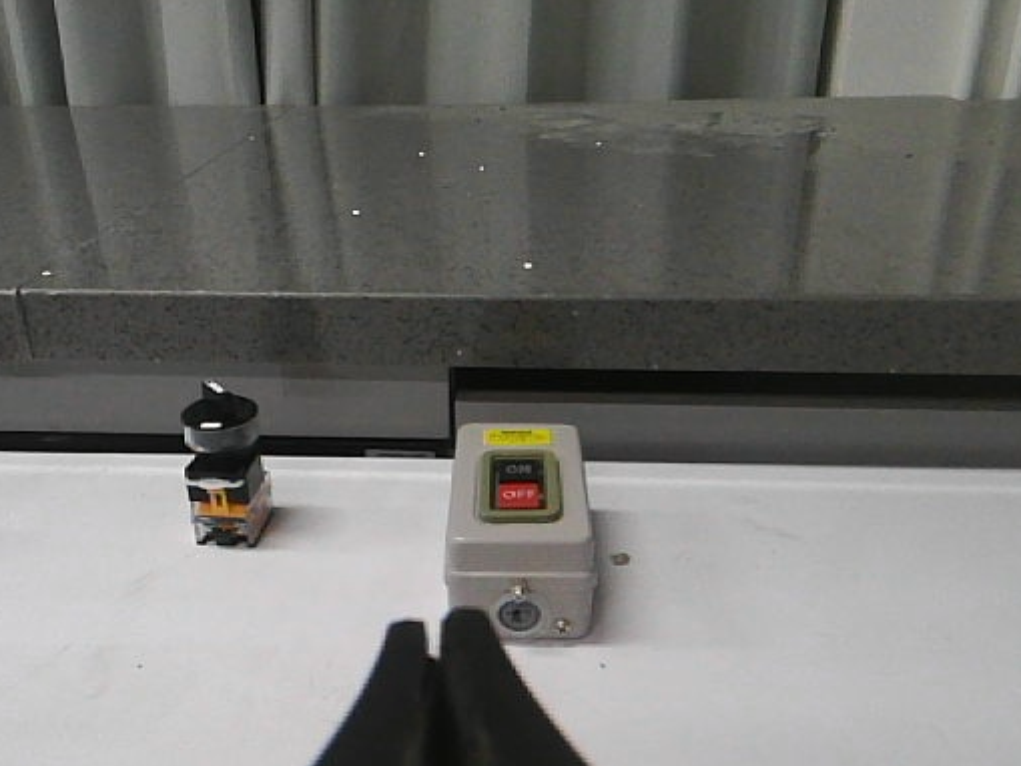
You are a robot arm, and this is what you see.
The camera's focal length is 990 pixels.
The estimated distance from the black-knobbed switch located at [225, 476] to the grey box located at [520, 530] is 144 mm.
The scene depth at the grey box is 381 mm.
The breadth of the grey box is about 56 mm.
